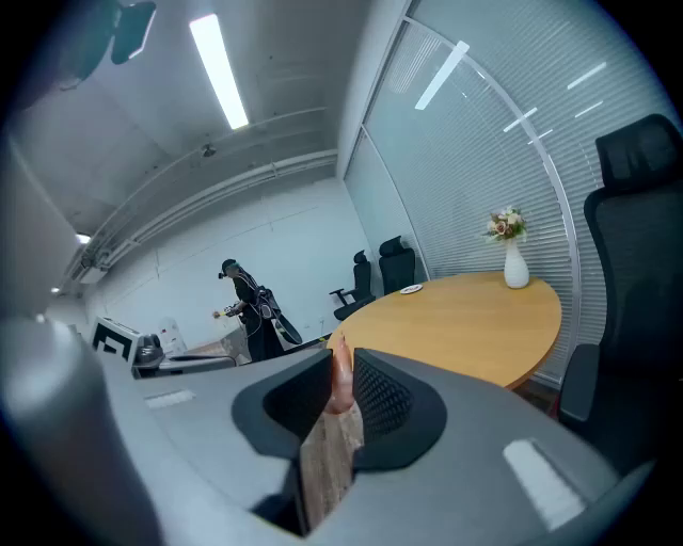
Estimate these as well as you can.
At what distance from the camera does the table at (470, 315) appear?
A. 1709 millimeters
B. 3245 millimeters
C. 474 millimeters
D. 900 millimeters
C
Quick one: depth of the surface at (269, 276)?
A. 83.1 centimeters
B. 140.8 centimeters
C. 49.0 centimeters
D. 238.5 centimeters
D
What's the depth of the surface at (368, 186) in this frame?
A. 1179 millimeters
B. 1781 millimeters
B
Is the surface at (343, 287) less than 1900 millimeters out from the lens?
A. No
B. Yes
A
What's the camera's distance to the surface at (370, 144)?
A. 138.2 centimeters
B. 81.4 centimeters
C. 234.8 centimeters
A
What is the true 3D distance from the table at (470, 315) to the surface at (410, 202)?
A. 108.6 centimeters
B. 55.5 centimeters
A
